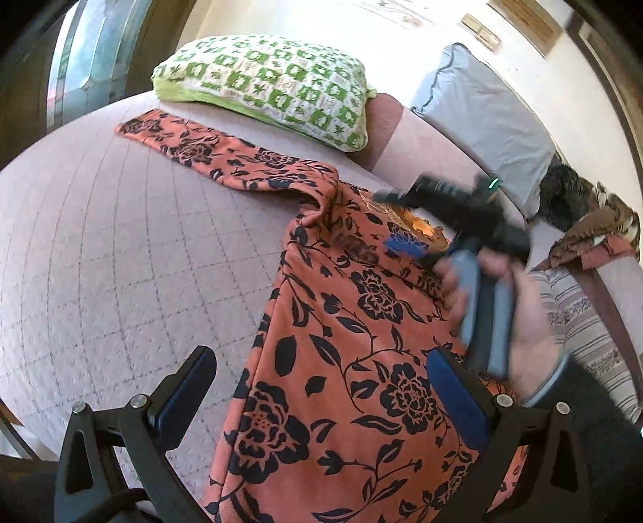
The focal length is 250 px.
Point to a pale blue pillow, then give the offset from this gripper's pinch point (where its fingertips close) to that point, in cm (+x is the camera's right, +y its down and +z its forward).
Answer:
[482, 121], offset (54.7, -55.4, 44.8)

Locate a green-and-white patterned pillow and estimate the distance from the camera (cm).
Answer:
(273, 85), 37.5 cm

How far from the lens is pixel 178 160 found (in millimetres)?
259

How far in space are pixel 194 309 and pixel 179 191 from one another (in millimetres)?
149

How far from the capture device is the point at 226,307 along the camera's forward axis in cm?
18.4

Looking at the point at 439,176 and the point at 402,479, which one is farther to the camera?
the point at 439,176

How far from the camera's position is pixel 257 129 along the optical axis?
427 millimetres

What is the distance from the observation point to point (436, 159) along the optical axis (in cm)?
59.9

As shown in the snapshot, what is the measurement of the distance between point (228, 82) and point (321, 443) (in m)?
0.559

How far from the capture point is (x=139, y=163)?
227mm

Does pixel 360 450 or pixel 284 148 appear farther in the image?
pixel 284 148

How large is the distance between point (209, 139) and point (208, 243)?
22.0 centimetres

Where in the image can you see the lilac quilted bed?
(121, 262)

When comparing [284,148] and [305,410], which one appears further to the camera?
[284,148]

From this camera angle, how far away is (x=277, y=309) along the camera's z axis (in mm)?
191

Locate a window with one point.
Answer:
[89, 52]

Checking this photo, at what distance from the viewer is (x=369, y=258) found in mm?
310

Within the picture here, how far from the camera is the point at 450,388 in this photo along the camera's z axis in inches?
3.28

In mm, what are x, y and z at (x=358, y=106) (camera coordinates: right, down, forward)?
(83, -367, 445)

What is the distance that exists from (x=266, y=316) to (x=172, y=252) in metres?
0.101

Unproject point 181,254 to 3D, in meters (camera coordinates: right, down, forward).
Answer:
(-0.121, -0.018, 0.191)
